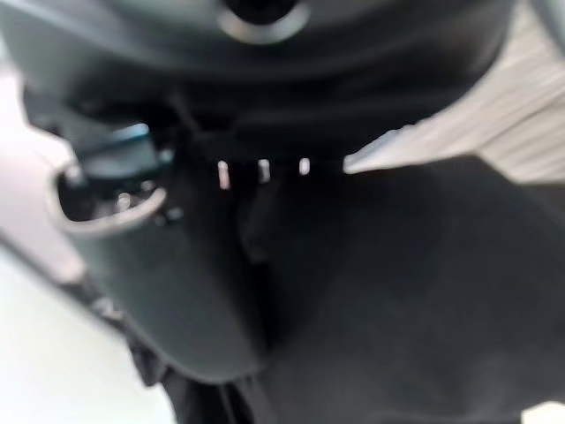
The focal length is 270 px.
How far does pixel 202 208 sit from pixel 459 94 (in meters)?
0.068

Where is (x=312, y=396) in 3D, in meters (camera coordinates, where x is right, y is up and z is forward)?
(0.011, -0.064, 0.098)

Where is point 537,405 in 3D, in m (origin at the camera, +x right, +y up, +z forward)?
(0.079, -0.058, 0.081)

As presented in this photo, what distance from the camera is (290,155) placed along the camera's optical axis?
0.077 meters

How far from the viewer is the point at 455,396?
0.283 ft

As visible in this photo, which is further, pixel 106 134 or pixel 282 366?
pixel 282 366

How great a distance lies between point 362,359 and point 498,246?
6.1cm

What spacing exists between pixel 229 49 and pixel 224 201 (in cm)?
3.9

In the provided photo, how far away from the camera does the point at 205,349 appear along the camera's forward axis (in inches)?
3.42

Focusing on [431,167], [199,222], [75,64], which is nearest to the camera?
[75,64]

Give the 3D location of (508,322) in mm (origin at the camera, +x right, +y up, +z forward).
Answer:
(73, -33, 86)

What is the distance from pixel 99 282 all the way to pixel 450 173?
117 mm

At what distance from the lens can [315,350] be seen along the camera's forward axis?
0.098 meters

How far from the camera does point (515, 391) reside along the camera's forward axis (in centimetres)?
8.3

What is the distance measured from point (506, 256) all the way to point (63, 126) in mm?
130

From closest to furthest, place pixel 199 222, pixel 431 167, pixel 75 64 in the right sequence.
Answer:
pixel 75 64 < pixel 199 222 < pixel 431 167

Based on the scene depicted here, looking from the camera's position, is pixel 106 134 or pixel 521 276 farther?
pixel 521 276

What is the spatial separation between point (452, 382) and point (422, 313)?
23mm

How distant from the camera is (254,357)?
9.7 centimetres

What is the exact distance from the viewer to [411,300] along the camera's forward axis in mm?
93

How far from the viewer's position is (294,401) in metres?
0.100

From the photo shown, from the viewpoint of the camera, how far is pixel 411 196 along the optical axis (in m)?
0.099

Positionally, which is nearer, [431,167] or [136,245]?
[136,245]
